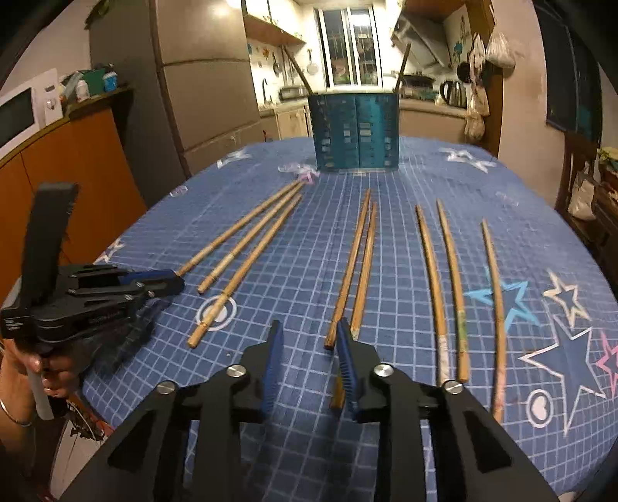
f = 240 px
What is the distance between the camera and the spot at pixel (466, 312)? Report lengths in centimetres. 14.6
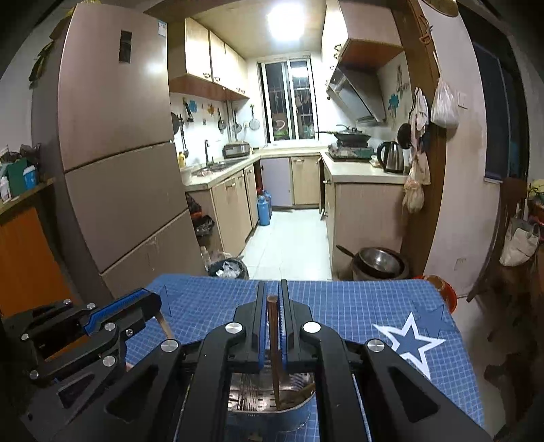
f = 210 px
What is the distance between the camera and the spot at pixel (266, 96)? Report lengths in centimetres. 267.1
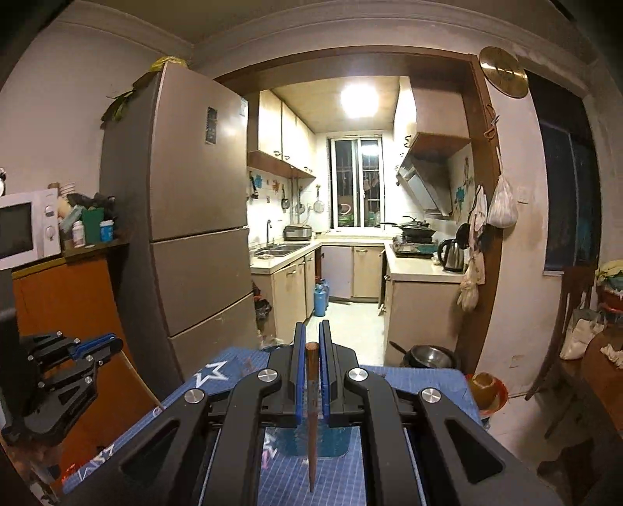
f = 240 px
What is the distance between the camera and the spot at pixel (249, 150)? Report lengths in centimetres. 168.8
